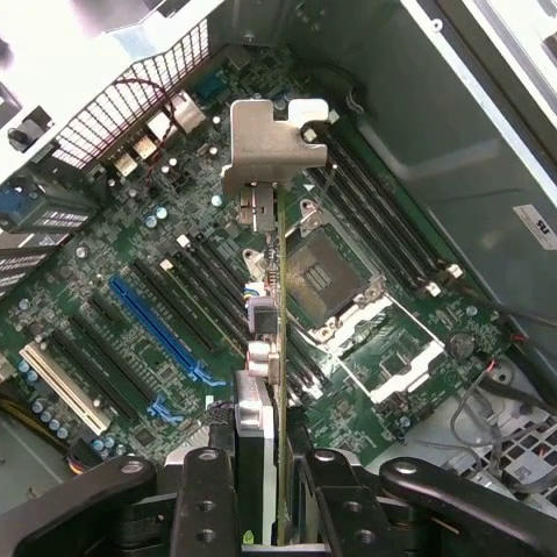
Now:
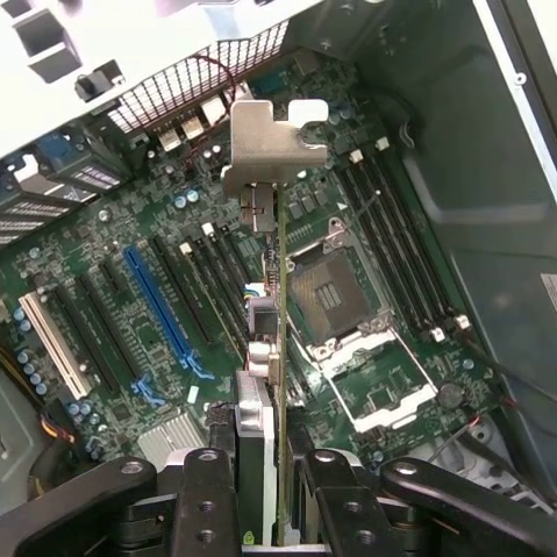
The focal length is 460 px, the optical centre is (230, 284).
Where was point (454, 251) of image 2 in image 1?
[429, 204]
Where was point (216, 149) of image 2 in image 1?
[173, 162]
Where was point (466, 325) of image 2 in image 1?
[459, 273]
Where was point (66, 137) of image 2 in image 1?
[18, 189]
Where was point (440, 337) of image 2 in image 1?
[436, 291]
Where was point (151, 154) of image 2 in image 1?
[112, 182]
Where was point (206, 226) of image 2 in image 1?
[181, 238]
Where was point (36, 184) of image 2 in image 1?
[2, 240]
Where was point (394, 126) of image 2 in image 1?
[340, 96]
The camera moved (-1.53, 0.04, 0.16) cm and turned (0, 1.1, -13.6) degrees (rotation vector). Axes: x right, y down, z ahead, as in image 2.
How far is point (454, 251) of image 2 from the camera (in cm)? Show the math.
In image 1: (429, 204)
Lens distortion: small
With the camera's turn undone = (429, 204) rotated by (0, -1.1, 13.6) degrees = (432, 252)
Disparity in x = 432 - 454 = -22 px
Pixels from centre = 432 - 230 = 202 px
Depth = (focal length × move right - pixels from centre × move ahead) / disparity = (460 × (-1.53) - 202 × 0.16) / (-22) = (-703.8 - 32.32) / (-22) = -736.12 / (-22) = 33.5 cm
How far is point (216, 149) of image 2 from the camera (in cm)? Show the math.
In image 1: (173, 162)
Lens distortion: small
With the camera's turn undone = (173, 162) rotated by (0, -1.1, 13.6) degrees = (194, 151)
Disparity in x = 194 - 216 = -22 px
Pixels from centre = 194 - 230 = -36 px
Depth = (focal length × move right - pixels from centre × move ahead) / disparity = (460 × (-1.53) - (-36) × 0.16) / (-22) = (-703.8 - (-5.76)) / (-22) = -698.04 / (-22) = 31.7 cm
